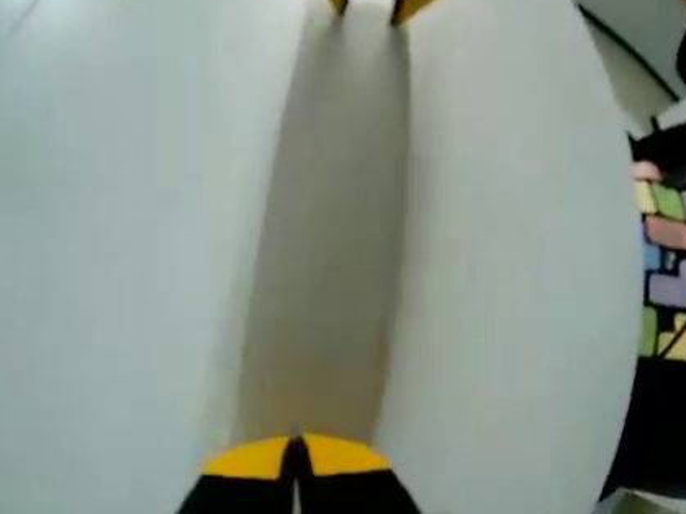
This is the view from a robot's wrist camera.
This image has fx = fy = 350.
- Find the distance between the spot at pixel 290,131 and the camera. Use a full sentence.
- Looking through the camera, the spot at pixel 290,131 is about 6.2 in away.
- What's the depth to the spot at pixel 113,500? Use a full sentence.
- The image puts the spot at pixel 113,500 at a depth of 4.5 in.
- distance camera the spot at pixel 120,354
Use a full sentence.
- The distance from the camera to the spot at pixel 120,354 is 5.1 in.
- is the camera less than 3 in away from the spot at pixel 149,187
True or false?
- false
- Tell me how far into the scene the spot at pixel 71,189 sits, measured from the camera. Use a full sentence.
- The depth at the spot at pixel 71,189 is 5.4 in.
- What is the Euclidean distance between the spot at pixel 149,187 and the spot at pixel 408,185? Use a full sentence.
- Between the spot at pixel 149,187 and the spot at pixel 408,185, the distance is 5.0 in.
